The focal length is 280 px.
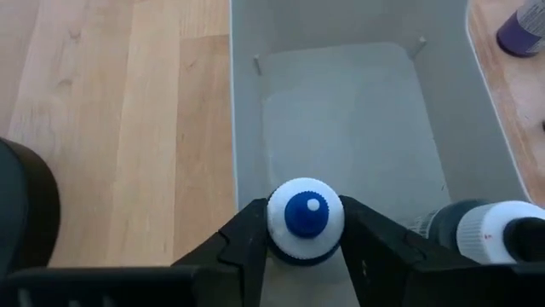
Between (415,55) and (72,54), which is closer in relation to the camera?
(415,55)

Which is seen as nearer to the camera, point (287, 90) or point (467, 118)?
point (467, 118)

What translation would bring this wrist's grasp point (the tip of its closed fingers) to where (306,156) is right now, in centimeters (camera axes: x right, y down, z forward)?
(1.3, -1.9, 9.2)

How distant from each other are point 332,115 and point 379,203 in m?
0.072

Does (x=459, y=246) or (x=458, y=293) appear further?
(x=459, y=246)

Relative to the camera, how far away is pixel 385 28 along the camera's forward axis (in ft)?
0.701

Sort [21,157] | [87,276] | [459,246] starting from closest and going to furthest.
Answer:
[87,276] → [459,246] → [21,157]

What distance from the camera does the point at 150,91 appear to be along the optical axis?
229mm

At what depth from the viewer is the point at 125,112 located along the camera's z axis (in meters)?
0.224

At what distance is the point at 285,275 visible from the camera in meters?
0.177

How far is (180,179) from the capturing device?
8.04 inches

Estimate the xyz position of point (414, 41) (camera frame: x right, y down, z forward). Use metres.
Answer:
(0.108, -0.090, 0.212)

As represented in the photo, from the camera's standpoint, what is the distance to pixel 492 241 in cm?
8.7

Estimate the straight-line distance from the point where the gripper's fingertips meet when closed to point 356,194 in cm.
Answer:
9.3

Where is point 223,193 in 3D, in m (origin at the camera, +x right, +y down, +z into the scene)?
(-0.037, 0.026, 0.199)

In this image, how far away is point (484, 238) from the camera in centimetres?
8.8

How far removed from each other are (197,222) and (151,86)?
122mm

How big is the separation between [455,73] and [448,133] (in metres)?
0.038

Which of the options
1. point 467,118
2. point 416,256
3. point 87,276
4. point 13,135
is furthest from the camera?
point 13,135

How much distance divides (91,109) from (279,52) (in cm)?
16.3

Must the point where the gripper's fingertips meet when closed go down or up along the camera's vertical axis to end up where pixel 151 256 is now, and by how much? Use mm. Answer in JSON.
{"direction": "down", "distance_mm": 49}

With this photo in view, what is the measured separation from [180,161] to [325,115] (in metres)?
0.116

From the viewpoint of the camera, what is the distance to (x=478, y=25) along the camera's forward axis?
22.9 centimetres

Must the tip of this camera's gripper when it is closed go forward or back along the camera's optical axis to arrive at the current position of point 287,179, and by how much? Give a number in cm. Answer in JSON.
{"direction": "forward", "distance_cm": 8.7}

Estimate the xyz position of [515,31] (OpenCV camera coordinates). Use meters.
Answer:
(0.182, -0.095, 0.207)

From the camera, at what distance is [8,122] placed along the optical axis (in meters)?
0.228

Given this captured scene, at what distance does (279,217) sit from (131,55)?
0.737 ft
